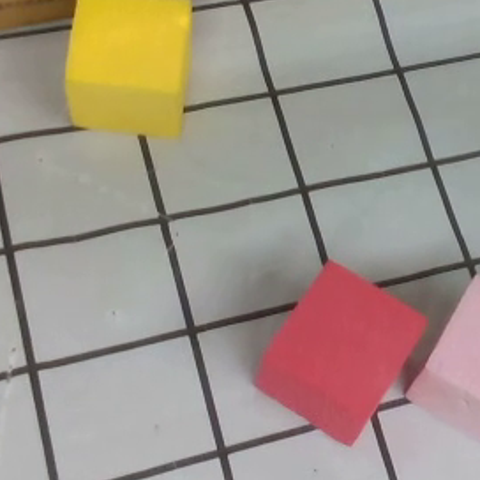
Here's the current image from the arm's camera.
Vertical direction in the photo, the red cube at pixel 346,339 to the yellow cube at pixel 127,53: up.
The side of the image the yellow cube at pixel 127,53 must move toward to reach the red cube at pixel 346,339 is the right.
